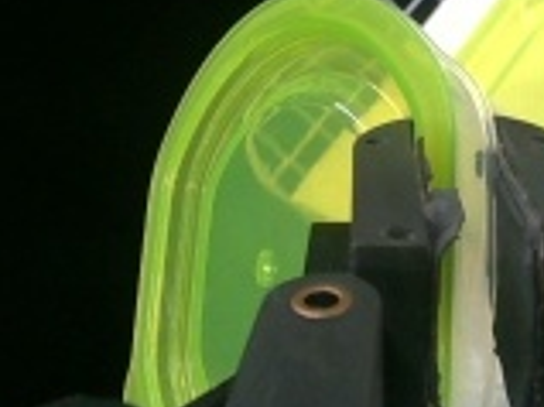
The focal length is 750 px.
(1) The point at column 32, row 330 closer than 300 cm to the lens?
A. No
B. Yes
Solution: B.
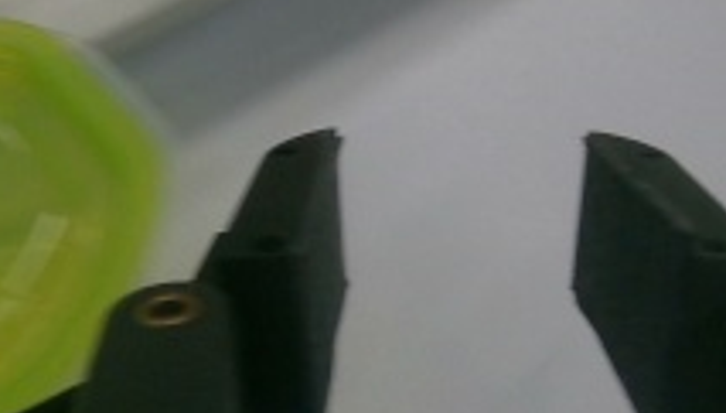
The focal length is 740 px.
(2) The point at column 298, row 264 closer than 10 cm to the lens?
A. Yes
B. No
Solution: A.
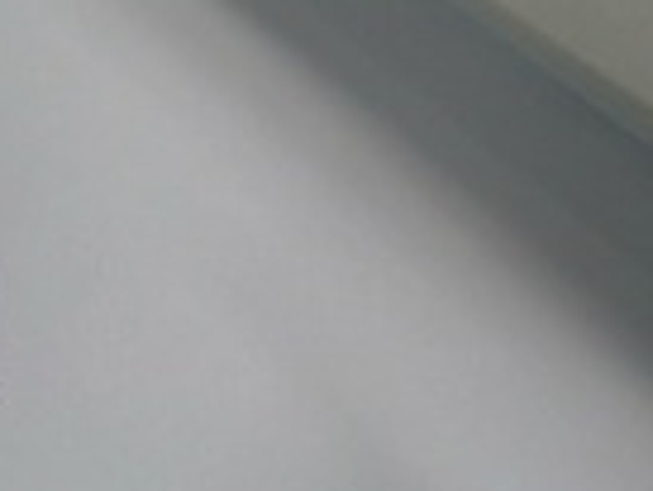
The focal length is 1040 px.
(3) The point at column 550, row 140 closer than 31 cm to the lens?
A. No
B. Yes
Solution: B.
